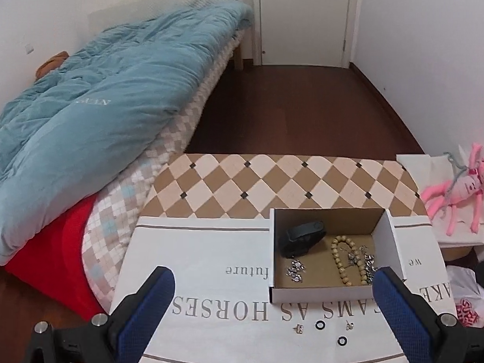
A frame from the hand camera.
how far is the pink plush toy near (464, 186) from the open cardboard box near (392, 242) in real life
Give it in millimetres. 660 millimetres
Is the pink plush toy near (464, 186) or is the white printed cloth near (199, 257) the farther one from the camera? the pink plush toy
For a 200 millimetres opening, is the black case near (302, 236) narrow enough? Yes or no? yes
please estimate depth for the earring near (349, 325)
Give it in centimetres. 29.6 centimetres
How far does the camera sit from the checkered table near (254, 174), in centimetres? 48.5 centimetres
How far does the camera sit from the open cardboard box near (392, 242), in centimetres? 31.3 centimetres
